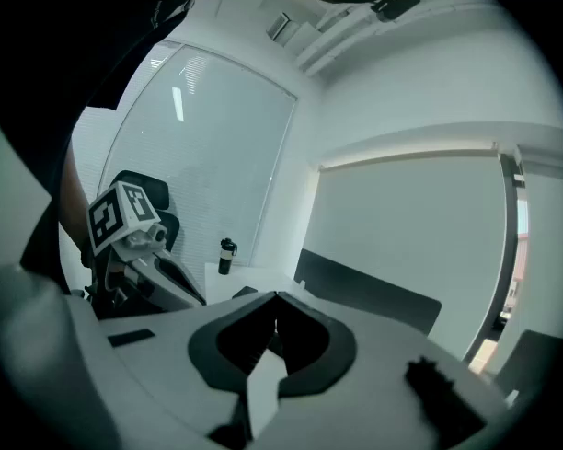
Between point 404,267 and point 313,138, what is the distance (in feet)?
4.16

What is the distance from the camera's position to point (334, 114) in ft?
3.44

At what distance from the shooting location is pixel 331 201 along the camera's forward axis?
1027 mm

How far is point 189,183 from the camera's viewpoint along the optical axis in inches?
29.74

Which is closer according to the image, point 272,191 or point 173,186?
point 173,186

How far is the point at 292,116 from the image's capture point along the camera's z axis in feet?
3.54

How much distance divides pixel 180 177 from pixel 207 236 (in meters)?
0.42

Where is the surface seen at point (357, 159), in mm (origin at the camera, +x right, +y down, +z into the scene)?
(563, -479, 897)

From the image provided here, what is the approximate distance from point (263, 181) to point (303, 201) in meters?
0.38

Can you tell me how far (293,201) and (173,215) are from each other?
878 mm

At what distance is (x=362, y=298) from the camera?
541mm

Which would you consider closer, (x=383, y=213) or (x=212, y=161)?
(x=383, y=213)

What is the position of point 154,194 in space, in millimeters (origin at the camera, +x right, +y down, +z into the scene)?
(-676, -158, 570)

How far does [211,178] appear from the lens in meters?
0.82

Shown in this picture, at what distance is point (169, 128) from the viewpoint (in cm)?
62.9

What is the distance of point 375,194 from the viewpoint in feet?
2.46

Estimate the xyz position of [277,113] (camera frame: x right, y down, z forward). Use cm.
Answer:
(-3.1, -96.9, 101.1)

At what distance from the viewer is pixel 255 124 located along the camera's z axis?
0.93 meters

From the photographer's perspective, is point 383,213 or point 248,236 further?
point 248,236

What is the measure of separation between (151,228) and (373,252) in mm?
898

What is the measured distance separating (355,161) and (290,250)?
87.2 cm
